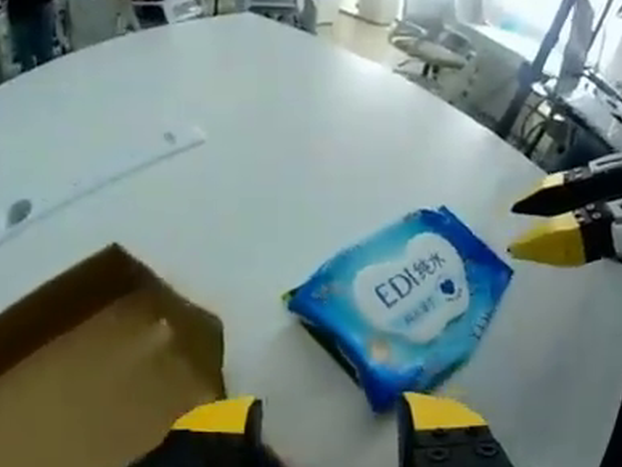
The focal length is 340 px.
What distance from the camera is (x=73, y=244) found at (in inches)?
10.58

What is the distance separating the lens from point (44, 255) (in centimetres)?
25.5

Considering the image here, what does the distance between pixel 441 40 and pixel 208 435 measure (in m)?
2.93

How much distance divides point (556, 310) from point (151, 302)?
0.39m

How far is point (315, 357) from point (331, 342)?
2.3cm

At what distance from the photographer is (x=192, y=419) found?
85mm

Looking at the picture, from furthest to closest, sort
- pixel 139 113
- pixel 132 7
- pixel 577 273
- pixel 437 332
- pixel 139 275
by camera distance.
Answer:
pixel 132 7, pixel 139 113, pixel 577 273, pixel 437 332, pixel 139 275

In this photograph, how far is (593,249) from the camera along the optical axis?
13.9 centimetres

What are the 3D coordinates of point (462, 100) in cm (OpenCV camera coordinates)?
(124.5, -113.5, 249.0)

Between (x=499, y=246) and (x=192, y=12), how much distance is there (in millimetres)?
2617

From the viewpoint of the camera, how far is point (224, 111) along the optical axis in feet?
1.46

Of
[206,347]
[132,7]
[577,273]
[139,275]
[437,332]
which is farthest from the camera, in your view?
[132,7]

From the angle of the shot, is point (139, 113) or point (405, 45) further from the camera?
point (405, 45)

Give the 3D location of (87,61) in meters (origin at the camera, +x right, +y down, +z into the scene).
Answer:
(-0.504, -0.388, 0.566)

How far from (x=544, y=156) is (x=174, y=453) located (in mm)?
2389

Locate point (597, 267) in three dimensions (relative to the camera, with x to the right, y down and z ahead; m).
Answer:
(0.399, 0.042, 0.349)

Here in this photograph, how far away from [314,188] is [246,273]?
128 millimetres

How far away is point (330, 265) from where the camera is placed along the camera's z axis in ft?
0.81

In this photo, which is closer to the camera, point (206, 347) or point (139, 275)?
point (206, 347)

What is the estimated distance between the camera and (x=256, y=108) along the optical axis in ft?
1.51

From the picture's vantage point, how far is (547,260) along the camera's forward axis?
16.2 cm

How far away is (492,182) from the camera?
0.43 meters
